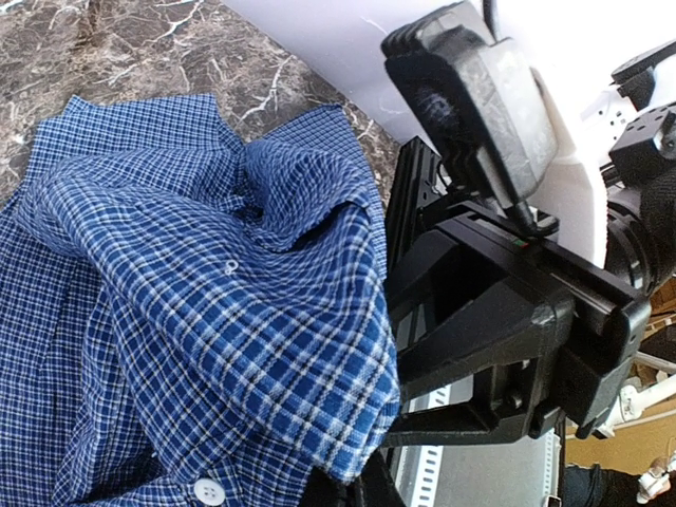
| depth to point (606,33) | 0.384 m. |
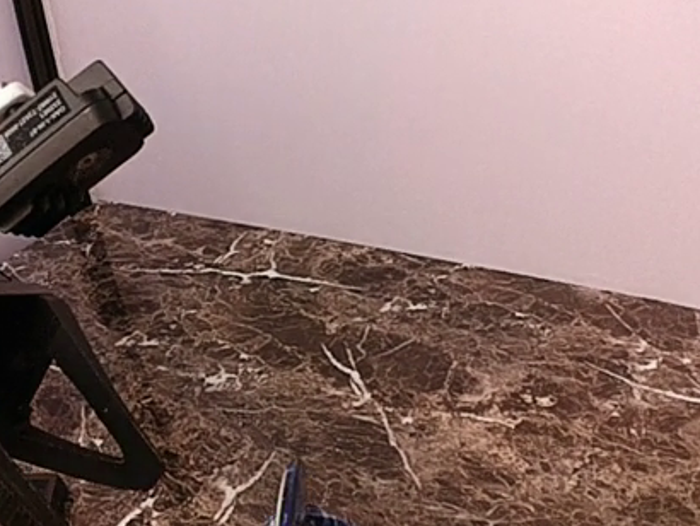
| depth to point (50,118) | 0.137 m. |
